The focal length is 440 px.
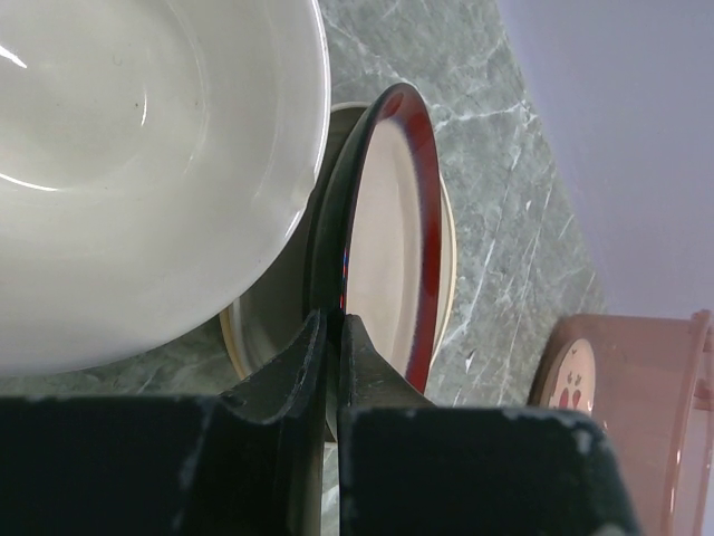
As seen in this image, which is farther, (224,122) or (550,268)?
(550,268)

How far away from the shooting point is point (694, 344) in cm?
45.7

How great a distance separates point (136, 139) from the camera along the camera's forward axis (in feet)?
0.432

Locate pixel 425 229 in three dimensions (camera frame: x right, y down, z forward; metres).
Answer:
(0.049, -0.029, 0.305)

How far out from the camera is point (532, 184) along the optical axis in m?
0.499

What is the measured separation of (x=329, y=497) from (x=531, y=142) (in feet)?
1.644

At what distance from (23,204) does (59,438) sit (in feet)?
0.376

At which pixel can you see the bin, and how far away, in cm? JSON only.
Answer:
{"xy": [636, 391], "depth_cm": 46.3}

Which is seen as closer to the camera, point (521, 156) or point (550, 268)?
point (521, 156)

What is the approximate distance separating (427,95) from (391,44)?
0.175ft

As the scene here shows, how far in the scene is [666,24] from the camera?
14.77 inches

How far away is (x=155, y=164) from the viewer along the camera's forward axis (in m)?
0.133

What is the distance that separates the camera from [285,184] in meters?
0.115

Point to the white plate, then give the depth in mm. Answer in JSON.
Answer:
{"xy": [575, 380], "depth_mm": 559}

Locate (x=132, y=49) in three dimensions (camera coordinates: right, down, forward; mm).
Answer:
(-64, -64, 124)

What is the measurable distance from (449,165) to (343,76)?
5.27 inches

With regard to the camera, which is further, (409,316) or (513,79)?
(513,79)

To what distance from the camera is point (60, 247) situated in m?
0.119

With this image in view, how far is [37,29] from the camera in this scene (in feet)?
0.369

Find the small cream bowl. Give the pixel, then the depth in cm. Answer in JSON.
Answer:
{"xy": [134, 168], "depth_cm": 13.2}
